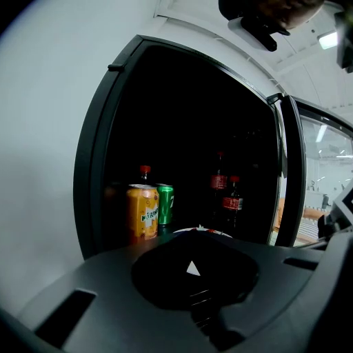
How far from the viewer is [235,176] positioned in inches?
10.20

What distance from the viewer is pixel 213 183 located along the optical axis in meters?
0.309

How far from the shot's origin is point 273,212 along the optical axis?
177 mm

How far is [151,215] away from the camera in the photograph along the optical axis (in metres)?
0.172

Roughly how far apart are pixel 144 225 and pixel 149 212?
2.5cm

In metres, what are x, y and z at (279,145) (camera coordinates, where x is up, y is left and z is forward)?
(0.076, -0.246, 0.176)

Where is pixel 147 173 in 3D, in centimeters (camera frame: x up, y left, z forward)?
(0.8, 7.0, 25.3)

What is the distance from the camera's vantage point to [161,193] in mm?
276

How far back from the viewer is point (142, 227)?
6.33 inches

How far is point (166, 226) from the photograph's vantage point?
0.906ft

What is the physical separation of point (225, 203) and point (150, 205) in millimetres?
199

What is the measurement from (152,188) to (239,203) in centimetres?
22.0

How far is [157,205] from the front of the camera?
185 millimetres

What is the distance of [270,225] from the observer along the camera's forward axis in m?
0.180

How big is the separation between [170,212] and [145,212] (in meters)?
0.133

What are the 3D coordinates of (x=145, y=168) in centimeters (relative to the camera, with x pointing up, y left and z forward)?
(1.9, 7.5, 24.5)
